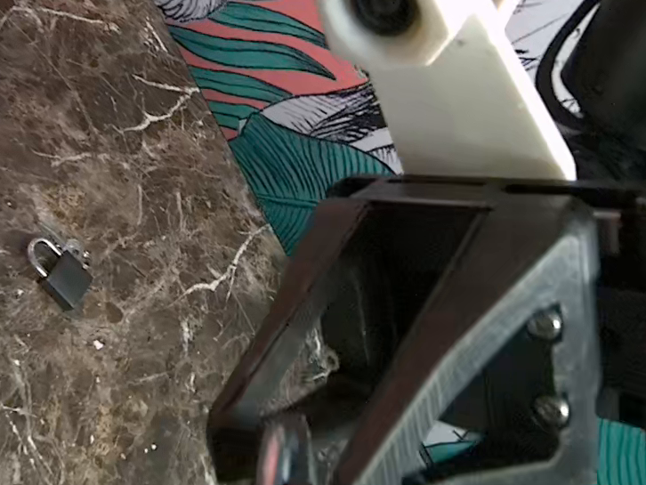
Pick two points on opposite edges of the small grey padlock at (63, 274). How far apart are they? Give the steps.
True span ~ 5.6 cm
Endpoints: (41, 235), (81, 306)
Apparent span = sqrt((81 - 41)**2 + (306 - 235)**2) = 81 px
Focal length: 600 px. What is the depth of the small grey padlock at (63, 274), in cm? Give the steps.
Distance = focal length * true span / apparent span = 600 * 5.6 / 81 = 41.5 cm
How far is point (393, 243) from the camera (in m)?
0.177
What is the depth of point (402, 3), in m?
0.147
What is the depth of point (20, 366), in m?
0.378
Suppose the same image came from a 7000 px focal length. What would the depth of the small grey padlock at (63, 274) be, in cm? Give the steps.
Distance = focal length * true span / apparent span = 7000 * 5.6 / 81 = 484.0 cm
